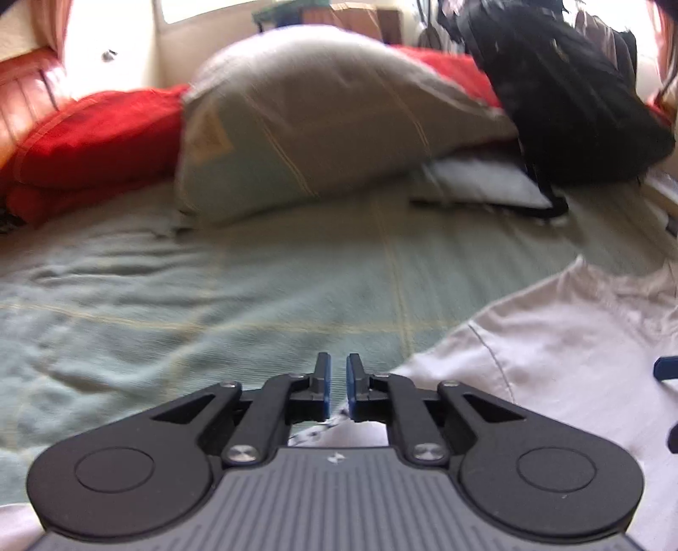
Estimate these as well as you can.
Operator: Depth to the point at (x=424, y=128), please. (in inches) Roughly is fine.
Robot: The point at (x=424, y=128) sits about 13 in away.
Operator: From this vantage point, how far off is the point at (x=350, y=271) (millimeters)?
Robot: That's 258 mm.
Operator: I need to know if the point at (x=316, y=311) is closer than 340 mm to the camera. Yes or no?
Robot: yes
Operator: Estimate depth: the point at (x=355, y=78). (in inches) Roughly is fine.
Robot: About 13 in.
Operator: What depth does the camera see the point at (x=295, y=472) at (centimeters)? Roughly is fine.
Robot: Close to 6 cm.
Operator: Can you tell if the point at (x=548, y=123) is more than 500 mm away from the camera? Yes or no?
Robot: no
